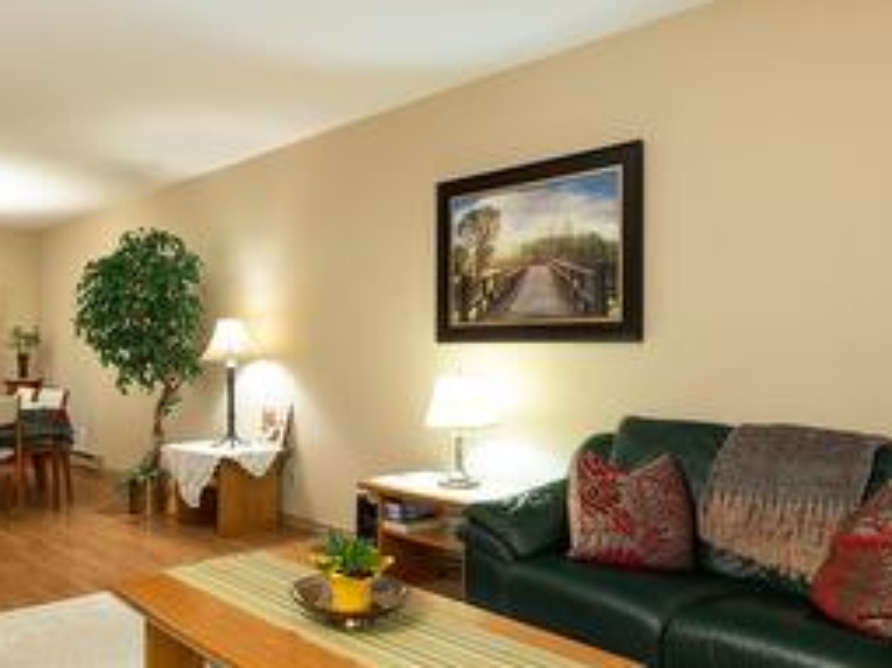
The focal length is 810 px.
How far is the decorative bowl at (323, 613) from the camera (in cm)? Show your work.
Endpoints: (292, 597), (405, 604)
Physical size ≈ 29.6 cm
Apparent size = √((405 − 292)² + (604 − 597)²) = 113 px
Distance from the camera = focal length × physical size / apparent size = 810 × 29.6 / 113 = 212.2 cm
